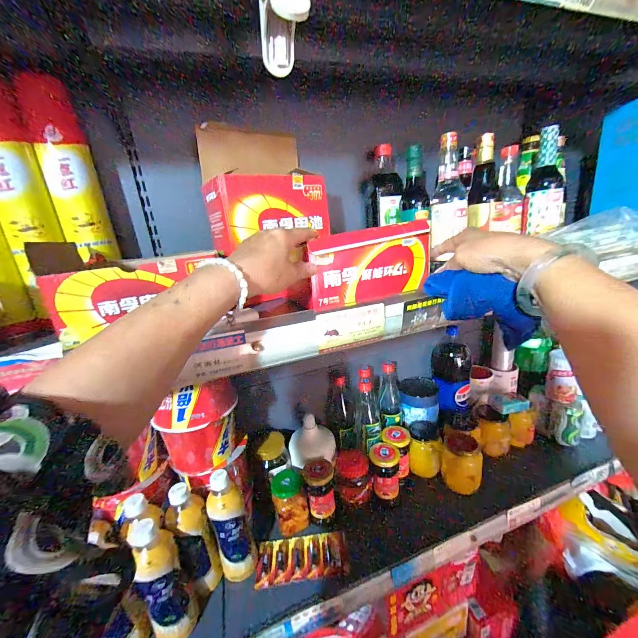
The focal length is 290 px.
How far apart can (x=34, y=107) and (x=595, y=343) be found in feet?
2.155

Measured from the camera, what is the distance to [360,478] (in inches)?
24.59

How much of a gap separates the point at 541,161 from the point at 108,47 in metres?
0.731

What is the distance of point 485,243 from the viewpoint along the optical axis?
0.307m

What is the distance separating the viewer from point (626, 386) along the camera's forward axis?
184mm

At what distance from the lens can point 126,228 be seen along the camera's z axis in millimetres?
487

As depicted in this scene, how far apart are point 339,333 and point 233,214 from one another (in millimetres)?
239

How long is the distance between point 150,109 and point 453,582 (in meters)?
1.130

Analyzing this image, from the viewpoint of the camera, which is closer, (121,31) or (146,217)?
(121,31)

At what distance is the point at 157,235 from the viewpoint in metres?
0.520

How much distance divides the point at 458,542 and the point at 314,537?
0.274 m

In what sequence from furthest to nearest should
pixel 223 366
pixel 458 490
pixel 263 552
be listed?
pixel 458 490, pixel 263 552, pixel 223 366

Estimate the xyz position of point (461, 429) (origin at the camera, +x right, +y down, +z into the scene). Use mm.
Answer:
(353, 273, 710)

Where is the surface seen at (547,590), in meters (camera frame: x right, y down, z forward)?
(0.538, 0.639, 0.674)

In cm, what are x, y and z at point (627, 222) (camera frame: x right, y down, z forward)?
(53.0, -16.5, 49.2)

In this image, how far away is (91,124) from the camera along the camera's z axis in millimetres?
410

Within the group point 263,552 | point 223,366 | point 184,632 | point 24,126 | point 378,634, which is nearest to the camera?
point 223,366

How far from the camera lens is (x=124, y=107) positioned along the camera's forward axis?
42.7cm

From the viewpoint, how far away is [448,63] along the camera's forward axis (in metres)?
0.519

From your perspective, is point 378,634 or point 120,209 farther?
point 378,634

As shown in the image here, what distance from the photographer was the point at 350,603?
0.473 metres

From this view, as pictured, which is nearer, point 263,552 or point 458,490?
point 263,552

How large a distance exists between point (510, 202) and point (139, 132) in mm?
692
